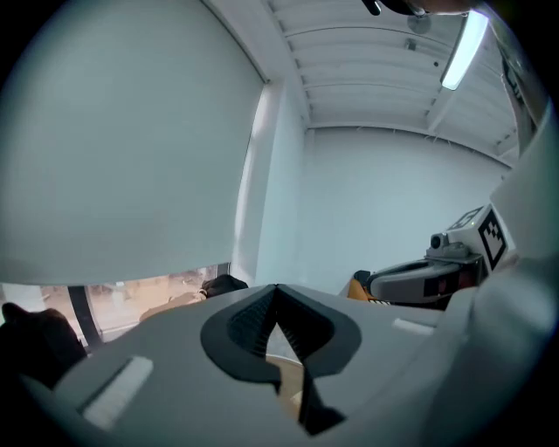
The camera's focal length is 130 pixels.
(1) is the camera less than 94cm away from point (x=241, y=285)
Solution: Yes.
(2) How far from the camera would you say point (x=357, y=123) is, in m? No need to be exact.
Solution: Approx. 1.22m.
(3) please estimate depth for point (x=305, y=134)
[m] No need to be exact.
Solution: Approx. 1.49m.
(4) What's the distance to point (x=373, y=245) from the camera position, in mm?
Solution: Approx. 1346mm.
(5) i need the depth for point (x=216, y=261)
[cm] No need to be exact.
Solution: Approx. 81cm.
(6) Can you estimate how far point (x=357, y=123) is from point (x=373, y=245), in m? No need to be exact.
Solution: Approx. 1.48m.
